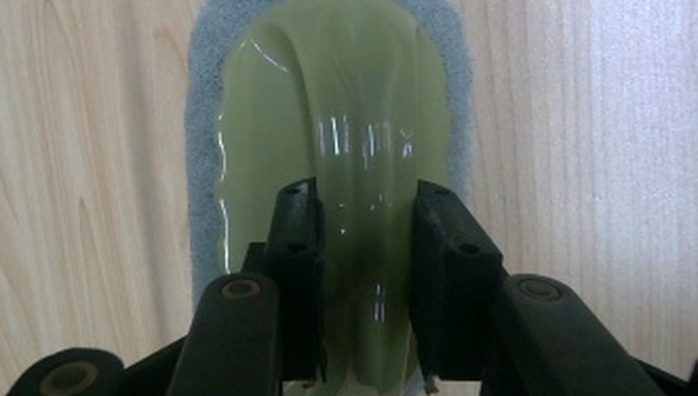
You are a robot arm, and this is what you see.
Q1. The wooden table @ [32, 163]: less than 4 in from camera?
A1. no

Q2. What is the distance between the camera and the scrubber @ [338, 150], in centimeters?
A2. 9.8 cm

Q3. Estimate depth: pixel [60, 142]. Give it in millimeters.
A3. 215 mm

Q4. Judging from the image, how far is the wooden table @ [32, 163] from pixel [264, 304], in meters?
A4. 0.215 m

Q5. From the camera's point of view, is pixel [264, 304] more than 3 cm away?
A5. yes

